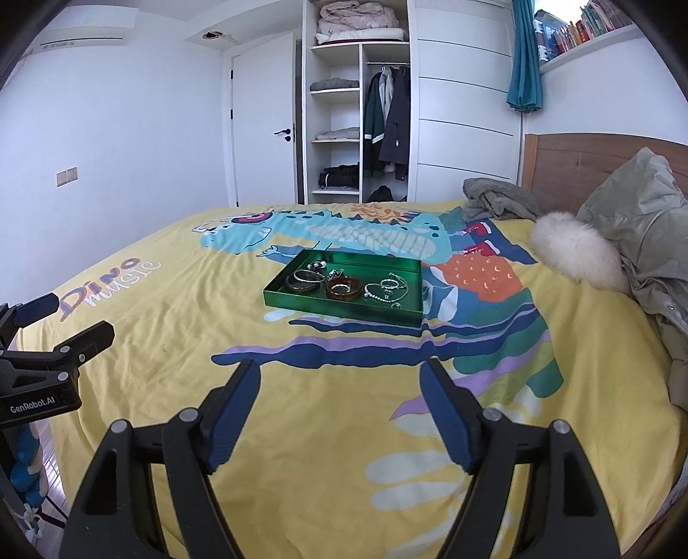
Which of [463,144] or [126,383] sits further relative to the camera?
[463,144]

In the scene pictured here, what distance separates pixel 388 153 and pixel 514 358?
1.56 meters

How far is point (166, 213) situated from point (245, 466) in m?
2.29

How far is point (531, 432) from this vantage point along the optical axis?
0.198 feet

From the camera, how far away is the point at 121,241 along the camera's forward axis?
1.46m

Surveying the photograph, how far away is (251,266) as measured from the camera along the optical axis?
656 mm

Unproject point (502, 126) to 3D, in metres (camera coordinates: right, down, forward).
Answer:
(1.015, -1.019, 1.184)

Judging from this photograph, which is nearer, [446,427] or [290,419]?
[446,427]

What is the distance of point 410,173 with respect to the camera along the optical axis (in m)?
1.53

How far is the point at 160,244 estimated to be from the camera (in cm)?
86.5

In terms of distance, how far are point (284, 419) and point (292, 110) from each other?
2.25m

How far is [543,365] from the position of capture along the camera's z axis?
0.26 m

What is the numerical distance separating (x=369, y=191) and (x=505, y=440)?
195.8cm

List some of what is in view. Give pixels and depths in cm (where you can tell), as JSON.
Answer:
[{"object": "wooden headboard", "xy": [572, 164]}, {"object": "white wardrobe", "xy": [465, 99], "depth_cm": 117.7}, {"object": "closed white door", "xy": [262, 129], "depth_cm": 202.0}, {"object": "grey blanket", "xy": [495, 200], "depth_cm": 76.2}, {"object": "fluffy white cushion", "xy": [572, 254]}, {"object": "padded olive coat", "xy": [645, 241]}]

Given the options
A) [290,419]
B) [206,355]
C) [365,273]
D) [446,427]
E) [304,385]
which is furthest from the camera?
[365,273]

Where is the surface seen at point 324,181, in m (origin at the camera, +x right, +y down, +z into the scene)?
(-0.123, -0.815, 1.873)

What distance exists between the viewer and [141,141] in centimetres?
137.7

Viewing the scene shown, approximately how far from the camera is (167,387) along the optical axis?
1.050 feet
